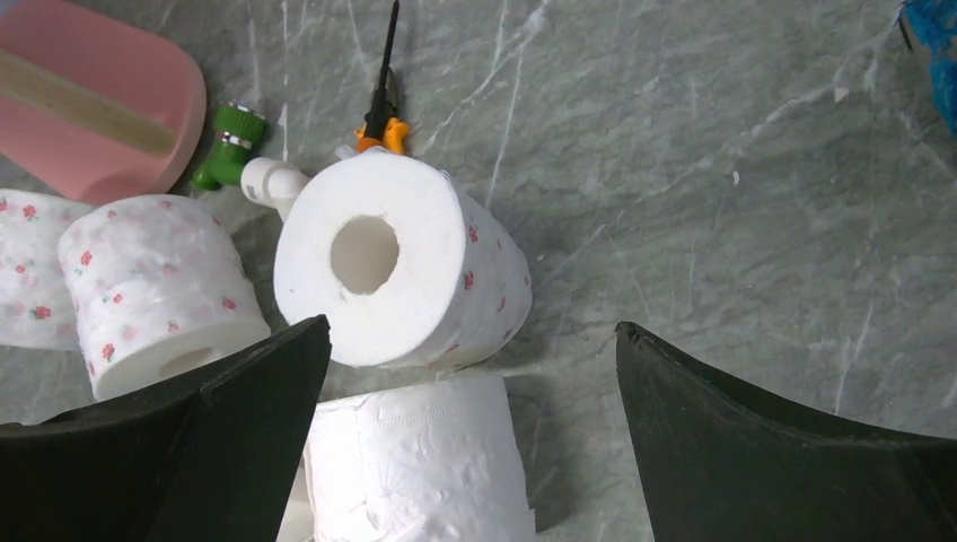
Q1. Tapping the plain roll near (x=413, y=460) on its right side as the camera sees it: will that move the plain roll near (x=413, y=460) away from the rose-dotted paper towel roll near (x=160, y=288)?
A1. no

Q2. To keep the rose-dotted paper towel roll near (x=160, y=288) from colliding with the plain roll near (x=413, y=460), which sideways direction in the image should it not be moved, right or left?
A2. right

